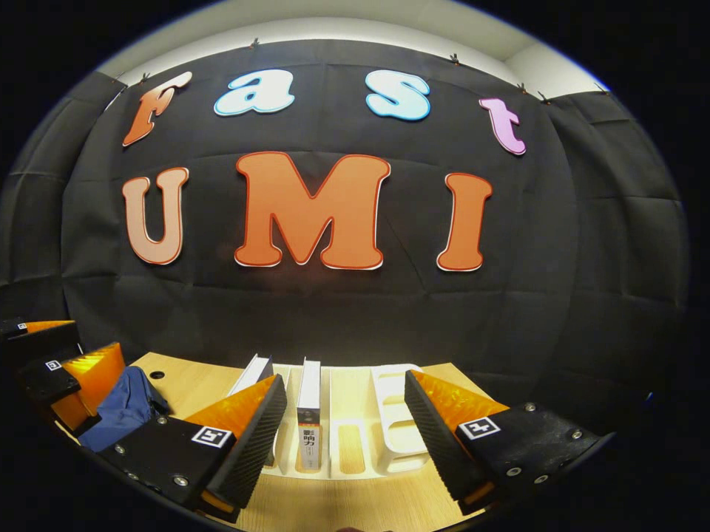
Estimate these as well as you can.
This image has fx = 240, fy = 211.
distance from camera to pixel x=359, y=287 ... 57.3 centimetres
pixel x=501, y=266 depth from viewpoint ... 62.0 centimetres
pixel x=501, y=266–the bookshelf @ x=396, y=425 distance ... 56.8 centimetres
